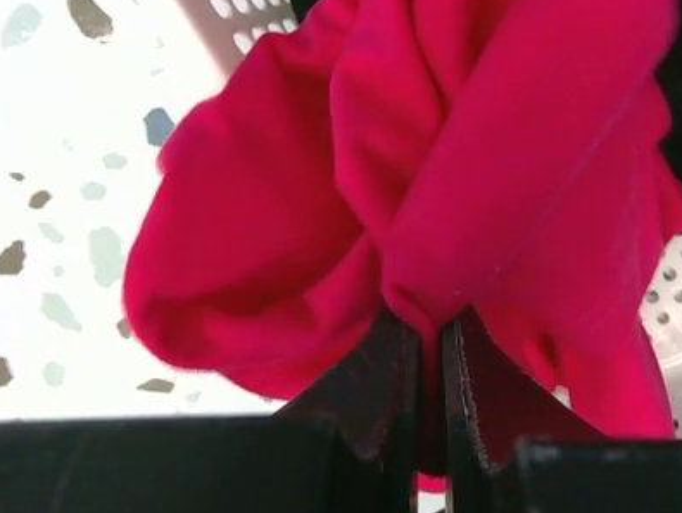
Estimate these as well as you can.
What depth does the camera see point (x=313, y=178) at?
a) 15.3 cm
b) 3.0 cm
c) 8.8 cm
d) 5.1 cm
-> a) 15.3 cm
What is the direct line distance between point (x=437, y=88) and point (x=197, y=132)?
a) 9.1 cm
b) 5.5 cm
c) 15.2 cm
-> b) 5.5 cm
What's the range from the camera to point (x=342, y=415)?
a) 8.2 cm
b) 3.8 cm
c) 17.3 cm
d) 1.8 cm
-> a) 8.2 cm
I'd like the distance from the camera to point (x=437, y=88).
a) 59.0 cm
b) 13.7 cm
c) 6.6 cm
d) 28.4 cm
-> b) 13.7 cm
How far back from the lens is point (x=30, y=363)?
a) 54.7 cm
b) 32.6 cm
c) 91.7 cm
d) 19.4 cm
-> b) 32.6 cm
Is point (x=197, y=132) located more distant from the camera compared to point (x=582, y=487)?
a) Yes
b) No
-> a) Yes
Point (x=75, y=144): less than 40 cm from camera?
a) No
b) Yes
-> b) Yes
